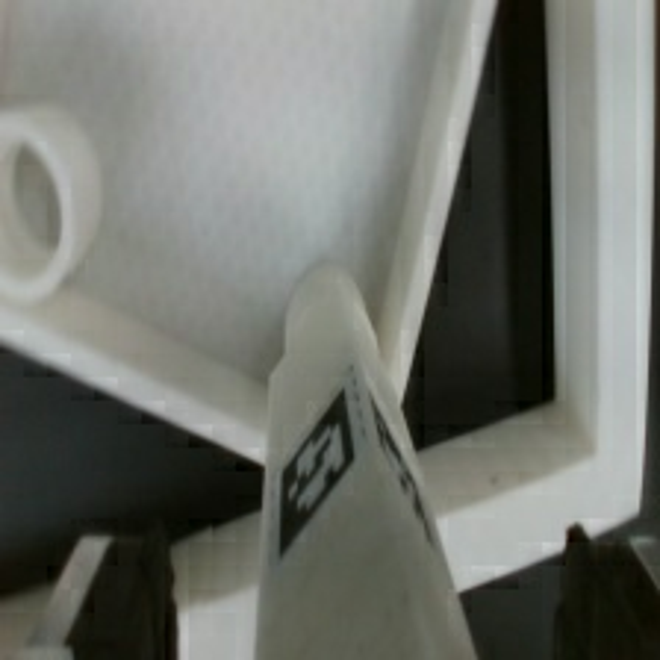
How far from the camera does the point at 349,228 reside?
0.589 ft

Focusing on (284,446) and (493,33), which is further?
(493,33)

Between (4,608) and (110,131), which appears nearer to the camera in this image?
(110,131)

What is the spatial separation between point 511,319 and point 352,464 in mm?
126

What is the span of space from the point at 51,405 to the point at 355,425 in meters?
0.139

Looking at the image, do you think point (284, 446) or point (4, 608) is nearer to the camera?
point (284, 446)

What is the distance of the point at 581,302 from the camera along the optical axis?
178 millimetres

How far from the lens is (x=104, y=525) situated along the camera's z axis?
7.57 inches

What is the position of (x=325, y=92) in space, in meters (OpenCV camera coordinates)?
(-0.003, -0.048, 0.170)

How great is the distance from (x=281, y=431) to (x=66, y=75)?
105 millimetres

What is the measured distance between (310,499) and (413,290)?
3.32 inches

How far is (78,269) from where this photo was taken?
0.557 ft

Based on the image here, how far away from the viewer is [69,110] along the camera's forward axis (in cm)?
16.1

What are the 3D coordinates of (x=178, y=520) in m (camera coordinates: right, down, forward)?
(-0.066, 0.046, 0.196)

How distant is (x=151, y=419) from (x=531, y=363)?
0.159 m

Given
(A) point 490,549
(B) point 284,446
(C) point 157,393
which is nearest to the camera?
(B) point 284,446

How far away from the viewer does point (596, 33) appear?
151 millimetres

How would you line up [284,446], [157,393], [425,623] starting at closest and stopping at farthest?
1. [425,623]
2. [284,446]
3. [157,393]

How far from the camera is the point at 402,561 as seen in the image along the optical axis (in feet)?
0.234

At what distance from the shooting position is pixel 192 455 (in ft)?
0.625

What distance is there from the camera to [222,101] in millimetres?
166

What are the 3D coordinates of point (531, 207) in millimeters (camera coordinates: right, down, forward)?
(80, -27, 189)

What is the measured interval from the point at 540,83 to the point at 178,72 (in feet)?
0.444
